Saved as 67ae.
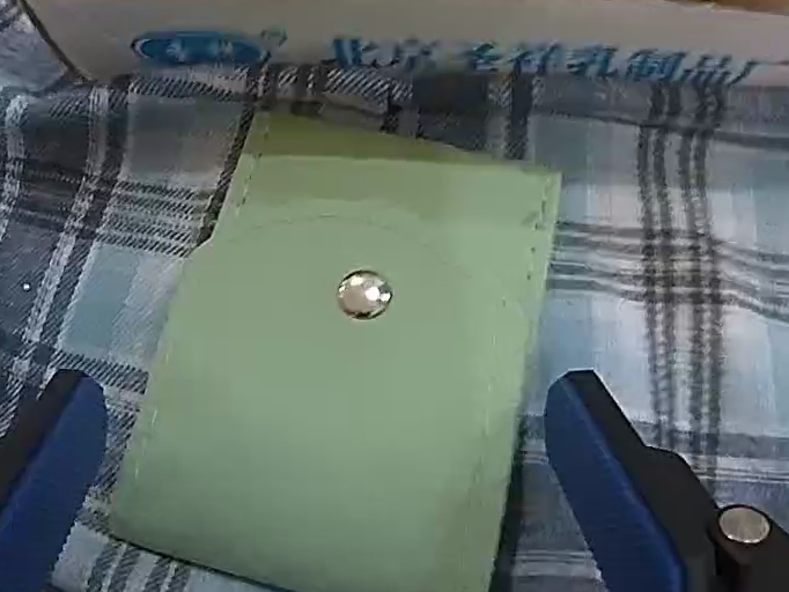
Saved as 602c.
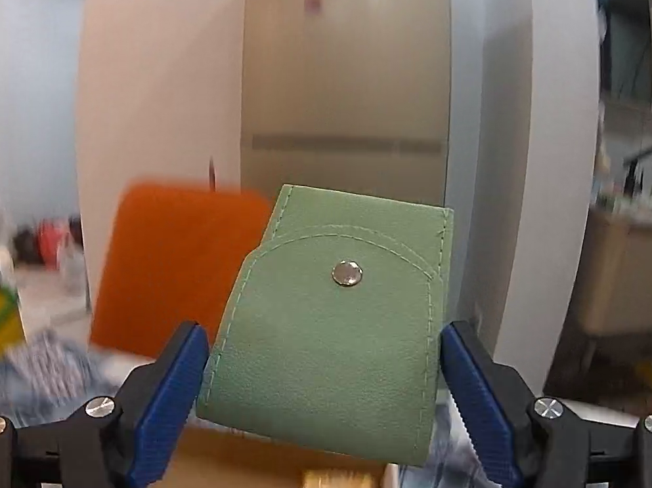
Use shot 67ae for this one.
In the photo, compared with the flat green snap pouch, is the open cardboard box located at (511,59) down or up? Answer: Up
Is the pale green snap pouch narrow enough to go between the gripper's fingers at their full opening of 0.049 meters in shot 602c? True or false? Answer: False
